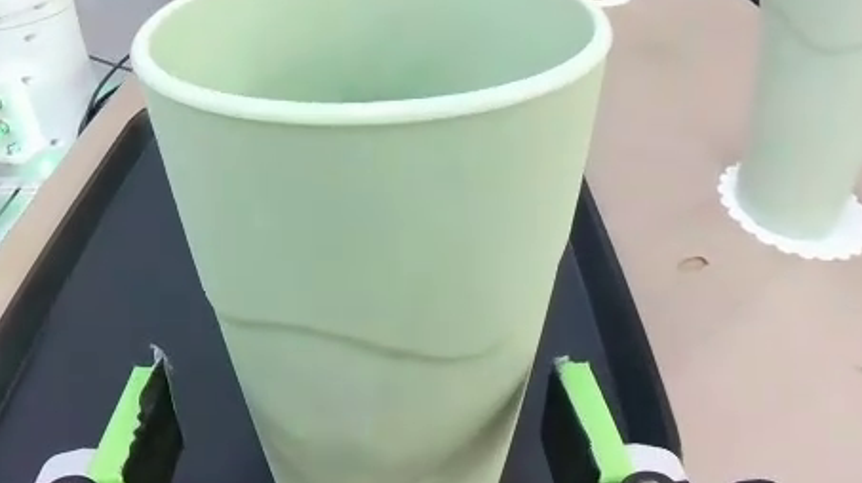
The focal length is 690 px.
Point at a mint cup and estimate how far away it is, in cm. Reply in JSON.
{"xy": [373, 120], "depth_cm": 9.0}
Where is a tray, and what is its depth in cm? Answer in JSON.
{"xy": [111, 288], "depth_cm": 30.6}
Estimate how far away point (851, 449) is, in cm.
19.6
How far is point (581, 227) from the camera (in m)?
0.310
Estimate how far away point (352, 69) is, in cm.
16.8
